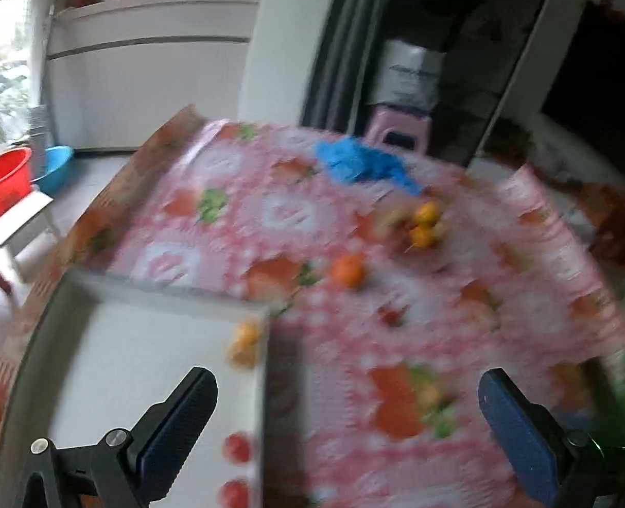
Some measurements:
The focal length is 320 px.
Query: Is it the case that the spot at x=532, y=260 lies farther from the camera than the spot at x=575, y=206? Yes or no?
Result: No.
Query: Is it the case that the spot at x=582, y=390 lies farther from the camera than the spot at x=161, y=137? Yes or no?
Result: No.
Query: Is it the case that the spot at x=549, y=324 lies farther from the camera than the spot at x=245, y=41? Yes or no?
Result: No.
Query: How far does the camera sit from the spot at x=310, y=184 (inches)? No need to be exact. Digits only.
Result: 20
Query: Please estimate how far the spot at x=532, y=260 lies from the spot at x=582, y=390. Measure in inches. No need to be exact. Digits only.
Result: 11
